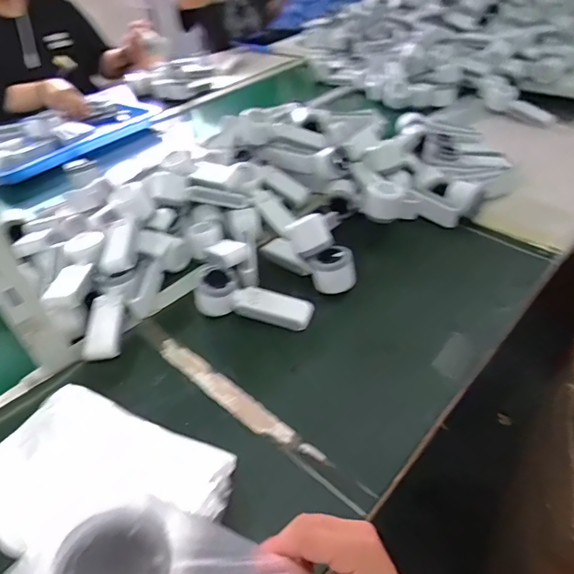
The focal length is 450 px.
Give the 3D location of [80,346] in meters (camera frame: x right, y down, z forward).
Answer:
(-0.278, 0.080, 0.605)

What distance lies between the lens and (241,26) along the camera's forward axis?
1.972 metres

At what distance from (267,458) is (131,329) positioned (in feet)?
0.949

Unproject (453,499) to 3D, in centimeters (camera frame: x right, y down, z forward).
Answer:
(39.5, 50.6, 106.8)

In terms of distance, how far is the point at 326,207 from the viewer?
0.820 m

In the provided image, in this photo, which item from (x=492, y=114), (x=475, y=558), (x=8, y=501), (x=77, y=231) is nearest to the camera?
(x=8, y=501)

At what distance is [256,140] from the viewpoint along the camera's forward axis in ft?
2.859

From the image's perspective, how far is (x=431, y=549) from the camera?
1023 mm

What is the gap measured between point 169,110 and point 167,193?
644 millimetres

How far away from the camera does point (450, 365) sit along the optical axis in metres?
0.558

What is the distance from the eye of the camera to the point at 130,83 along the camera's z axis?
57.96 inches

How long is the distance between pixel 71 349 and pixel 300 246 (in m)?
0.355

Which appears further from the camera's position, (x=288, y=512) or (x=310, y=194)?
(x=310, y=194)

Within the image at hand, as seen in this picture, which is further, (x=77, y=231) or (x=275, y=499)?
(x=77, y=231)

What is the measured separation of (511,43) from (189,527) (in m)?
1.358

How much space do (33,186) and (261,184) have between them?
0.549 meters

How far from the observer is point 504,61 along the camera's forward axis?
1.228 metres

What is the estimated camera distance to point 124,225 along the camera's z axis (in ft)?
2.259

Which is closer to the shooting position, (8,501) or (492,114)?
(8,501)

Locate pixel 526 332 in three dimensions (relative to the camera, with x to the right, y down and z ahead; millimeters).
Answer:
(695, 133, 1304)

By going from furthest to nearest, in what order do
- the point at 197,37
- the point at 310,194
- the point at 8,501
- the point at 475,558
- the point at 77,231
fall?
the point at 197,37
the point at 475,558
the point at 310,194
the point at 77,231
the point at 8,501

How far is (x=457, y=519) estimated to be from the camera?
1049 millimetres

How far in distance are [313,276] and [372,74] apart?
87.0 cm
